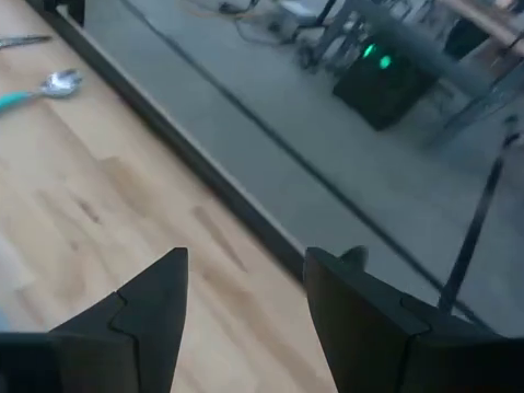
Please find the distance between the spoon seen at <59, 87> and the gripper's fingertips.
Around 17.4 in to the spoon seen at <59, 87>.

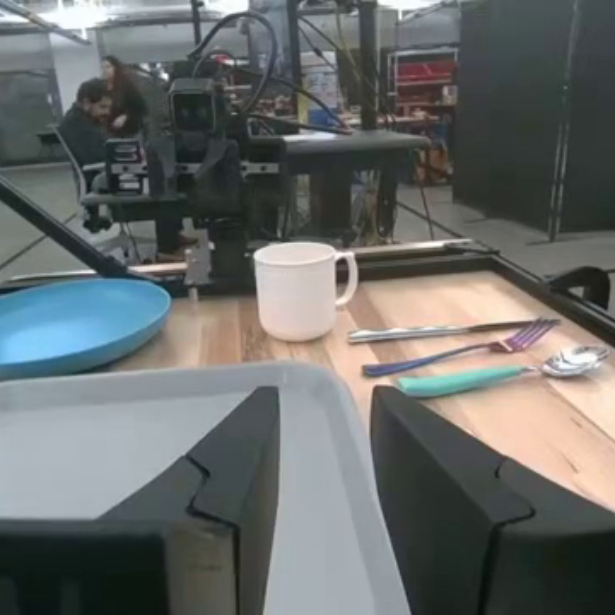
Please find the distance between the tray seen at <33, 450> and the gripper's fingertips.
Around 15.3 in to the tray seen at <33, 450>.

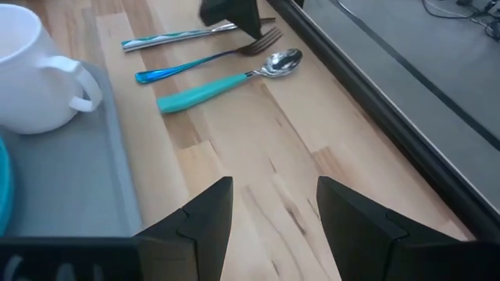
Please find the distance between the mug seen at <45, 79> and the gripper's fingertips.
Around 9.0 in to the mug seen at <45, 79>.

